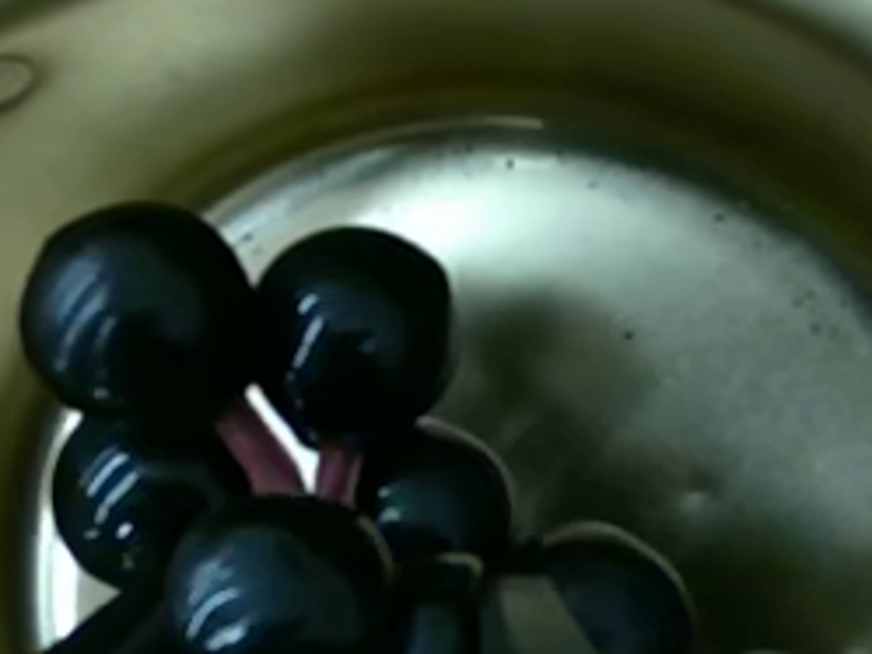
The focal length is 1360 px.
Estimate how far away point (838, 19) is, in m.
0.09
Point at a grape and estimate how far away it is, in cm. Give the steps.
Location: (138, 309)
Opposite edges: (19, 311), (253, 311)
Size in the image = 253 − 19 = 234 px
True size ≈ 2.0 cm
Distance from the camera = focal length × true size / size in the image = 1360 × 2.0 / 234 = 11.6 cm
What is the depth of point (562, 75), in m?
0.14
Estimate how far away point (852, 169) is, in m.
0.12
